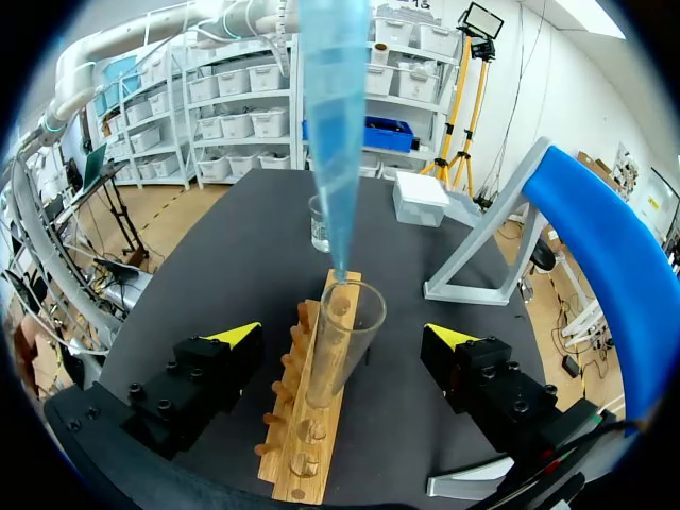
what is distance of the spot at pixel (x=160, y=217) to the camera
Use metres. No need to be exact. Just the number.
1.70

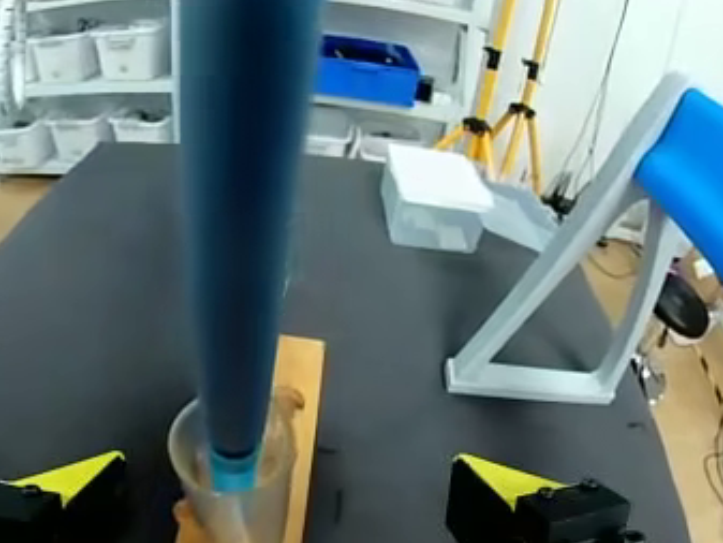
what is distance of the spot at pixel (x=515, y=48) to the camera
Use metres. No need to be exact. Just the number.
1.96

